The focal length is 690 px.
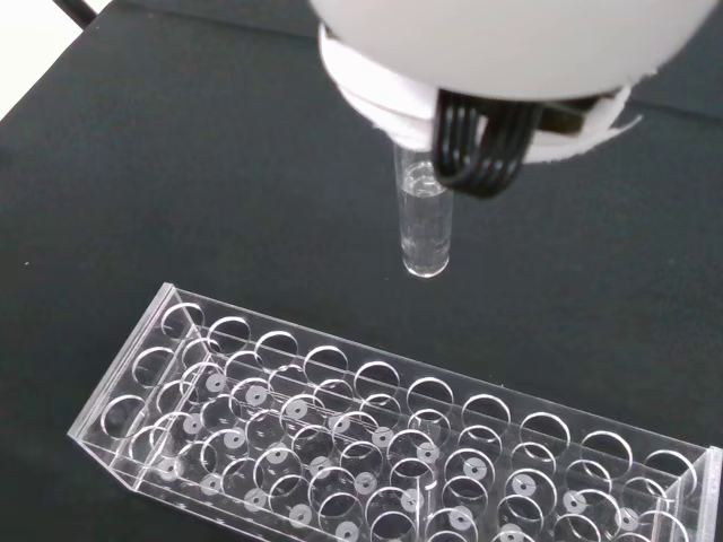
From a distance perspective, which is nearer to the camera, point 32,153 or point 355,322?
point 355,322

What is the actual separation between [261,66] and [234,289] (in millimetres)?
202

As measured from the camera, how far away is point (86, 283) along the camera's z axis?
417mm

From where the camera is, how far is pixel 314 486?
1.107 feet

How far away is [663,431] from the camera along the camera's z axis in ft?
1.142

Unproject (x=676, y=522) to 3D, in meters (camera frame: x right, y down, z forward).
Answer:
(0.122, 0.098, 0.273)

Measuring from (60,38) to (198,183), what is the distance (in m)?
0.264

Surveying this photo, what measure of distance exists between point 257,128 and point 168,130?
63 mm

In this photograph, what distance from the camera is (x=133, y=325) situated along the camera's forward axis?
0.398m

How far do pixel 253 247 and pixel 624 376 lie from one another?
22.5 centimetres

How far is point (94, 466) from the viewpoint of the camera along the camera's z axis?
352mm

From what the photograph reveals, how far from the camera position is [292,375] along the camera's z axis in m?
0.340

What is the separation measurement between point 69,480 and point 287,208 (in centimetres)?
19.9

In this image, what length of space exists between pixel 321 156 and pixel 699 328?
25.4 cm

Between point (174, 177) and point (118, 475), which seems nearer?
point (118, 475)

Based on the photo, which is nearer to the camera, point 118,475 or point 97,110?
point 118,475

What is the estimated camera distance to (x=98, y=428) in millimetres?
294

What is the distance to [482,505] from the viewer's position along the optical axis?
0.327 metres

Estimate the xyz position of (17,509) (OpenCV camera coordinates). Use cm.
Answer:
(-17.1, 11.7, 34.2)

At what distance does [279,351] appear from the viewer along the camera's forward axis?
322 mm

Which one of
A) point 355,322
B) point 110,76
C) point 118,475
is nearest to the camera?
point 118,475

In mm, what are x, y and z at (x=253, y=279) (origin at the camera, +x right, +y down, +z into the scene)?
(-67, 5, 413)

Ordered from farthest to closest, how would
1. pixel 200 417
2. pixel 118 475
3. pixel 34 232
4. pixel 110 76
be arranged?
pixel 110 76, pixel 34 232, pixel 200 417, pixel 118 475
